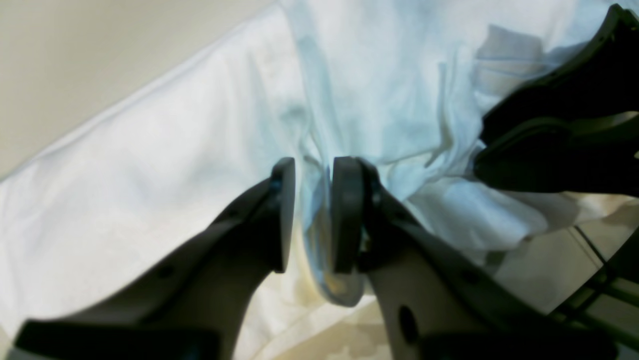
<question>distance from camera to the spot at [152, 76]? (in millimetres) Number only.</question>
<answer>175</answer>
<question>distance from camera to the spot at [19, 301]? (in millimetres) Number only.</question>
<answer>163</answer>
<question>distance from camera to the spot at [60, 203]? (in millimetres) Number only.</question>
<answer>165</answer>
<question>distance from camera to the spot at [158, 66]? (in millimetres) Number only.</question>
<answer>175</answer>
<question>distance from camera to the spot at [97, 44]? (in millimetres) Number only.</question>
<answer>168</answer>
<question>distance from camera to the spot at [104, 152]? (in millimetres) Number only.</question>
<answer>166</answer>
